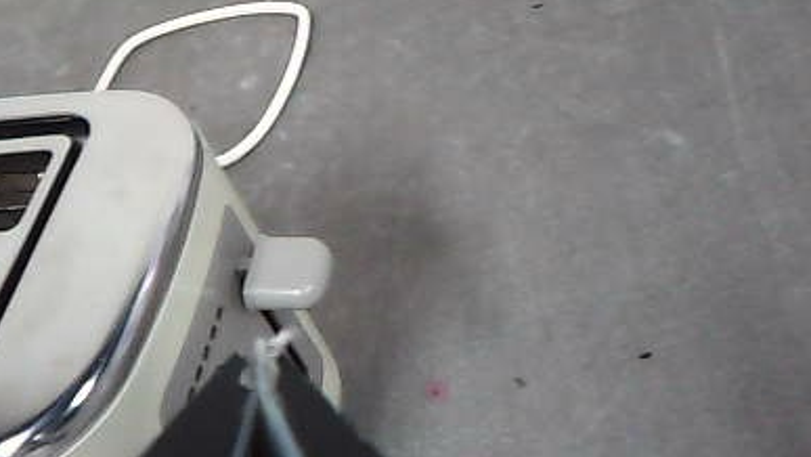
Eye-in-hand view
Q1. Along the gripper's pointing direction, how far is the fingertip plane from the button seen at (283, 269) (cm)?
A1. 17.5 cm

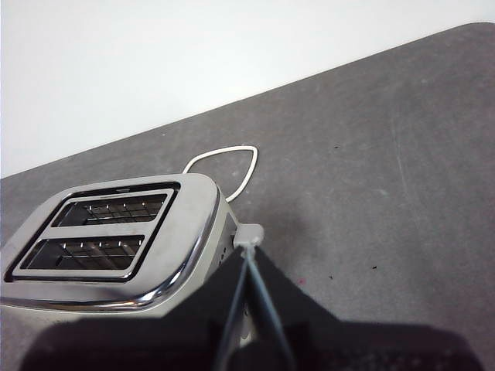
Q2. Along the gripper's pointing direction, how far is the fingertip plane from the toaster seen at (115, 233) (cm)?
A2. 17.3 cm

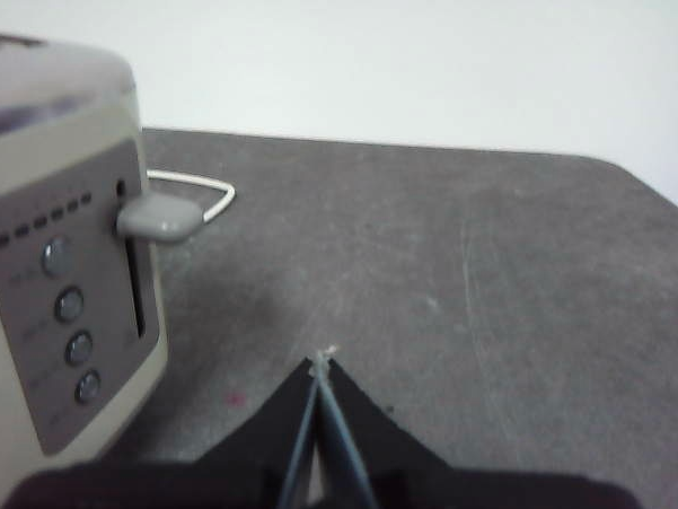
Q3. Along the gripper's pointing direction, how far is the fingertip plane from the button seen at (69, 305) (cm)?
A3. 5.6 cm

